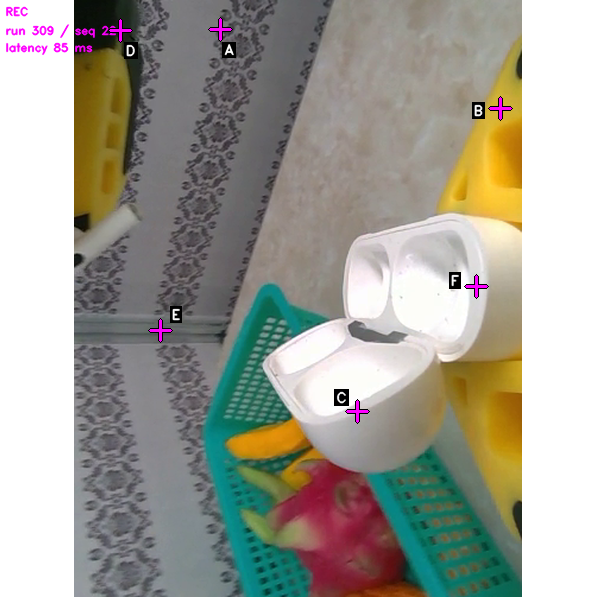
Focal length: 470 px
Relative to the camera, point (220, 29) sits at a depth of 24 inches.
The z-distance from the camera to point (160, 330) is 32 inches.
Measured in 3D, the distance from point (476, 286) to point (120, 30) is 5 inches.
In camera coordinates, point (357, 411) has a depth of 2 inches.
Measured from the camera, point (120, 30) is 5 inches away.
